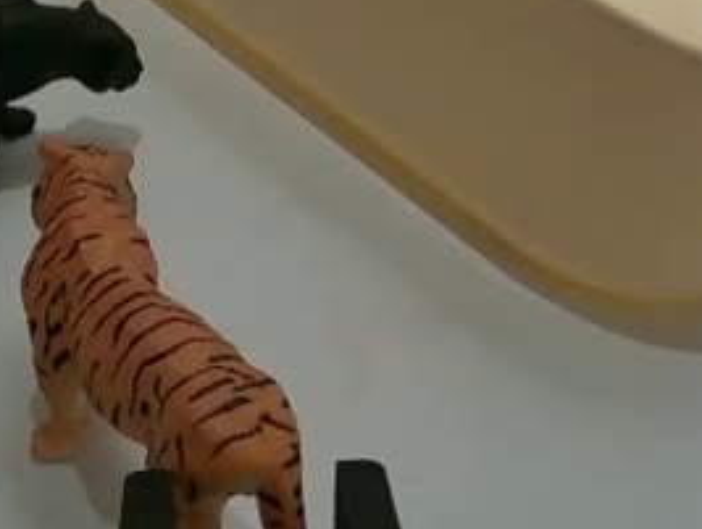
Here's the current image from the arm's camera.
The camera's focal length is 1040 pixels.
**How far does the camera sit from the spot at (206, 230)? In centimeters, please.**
around 27.4cm

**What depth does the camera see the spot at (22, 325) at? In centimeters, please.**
around 23.4cm

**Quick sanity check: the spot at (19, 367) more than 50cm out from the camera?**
no

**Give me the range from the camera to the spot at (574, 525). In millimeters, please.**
around 234mm

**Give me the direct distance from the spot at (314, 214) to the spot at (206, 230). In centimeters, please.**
around 3.2cm

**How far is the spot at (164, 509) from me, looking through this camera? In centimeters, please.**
around 15.3cm

